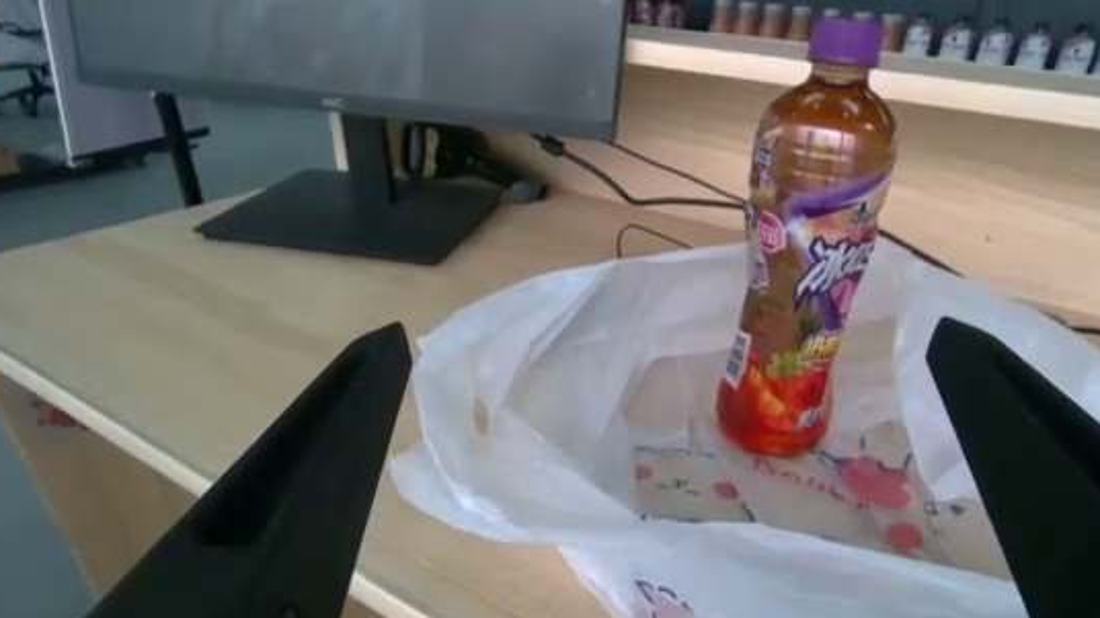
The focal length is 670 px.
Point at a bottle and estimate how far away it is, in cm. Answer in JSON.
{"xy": [826, 134], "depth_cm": 28.6}
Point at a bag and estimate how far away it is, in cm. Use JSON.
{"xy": [799, 575], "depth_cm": 24.3}
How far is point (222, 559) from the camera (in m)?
0.07
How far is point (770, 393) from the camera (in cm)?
35.2
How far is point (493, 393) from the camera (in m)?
0.32
